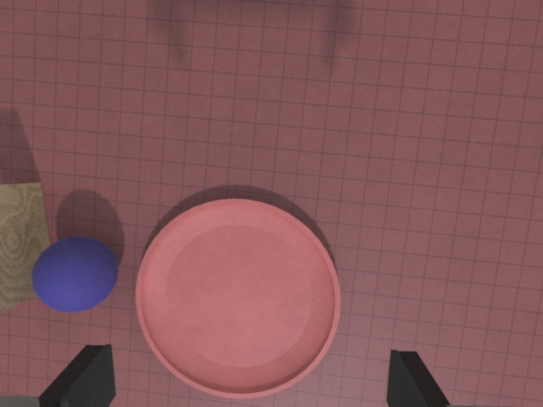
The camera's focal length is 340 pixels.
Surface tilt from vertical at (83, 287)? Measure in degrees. 50 deg
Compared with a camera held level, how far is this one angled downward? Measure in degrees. 84 deg
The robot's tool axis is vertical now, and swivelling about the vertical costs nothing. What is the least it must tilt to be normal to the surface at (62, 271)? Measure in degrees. 24 deg
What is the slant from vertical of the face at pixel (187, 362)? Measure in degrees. 69 deg
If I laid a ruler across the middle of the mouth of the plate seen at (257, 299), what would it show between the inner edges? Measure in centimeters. 15.6 cm
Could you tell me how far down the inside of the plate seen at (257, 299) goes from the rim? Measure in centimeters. 0.9 cm
